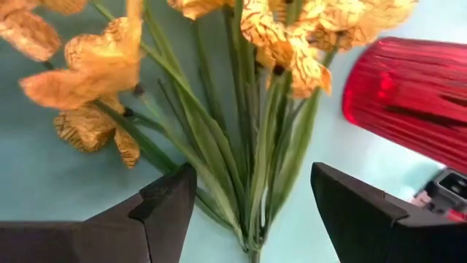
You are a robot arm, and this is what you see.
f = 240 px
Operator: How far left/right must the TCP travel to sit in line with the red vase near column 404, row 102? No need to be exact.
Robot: 8 centimeters to the right
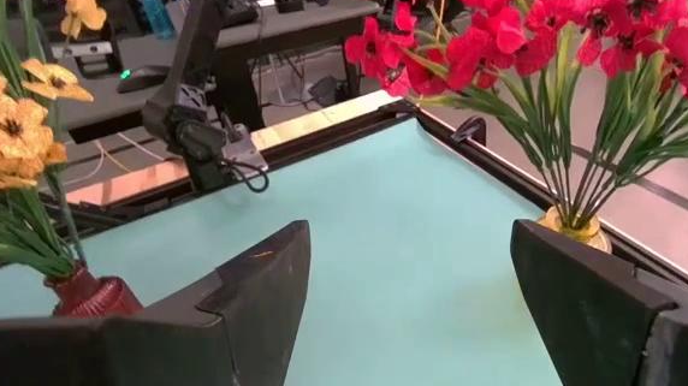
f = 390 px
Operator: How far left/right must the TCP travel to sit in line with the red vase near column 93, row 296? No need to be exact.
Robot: 26 centimeters to the left
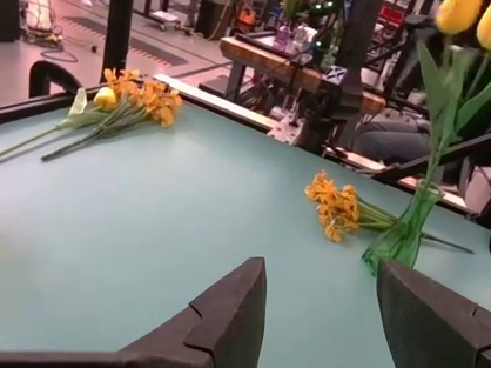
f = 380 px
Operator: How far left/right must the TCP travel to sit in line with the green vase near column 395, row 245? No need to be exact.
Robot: 12 centimeters to the right
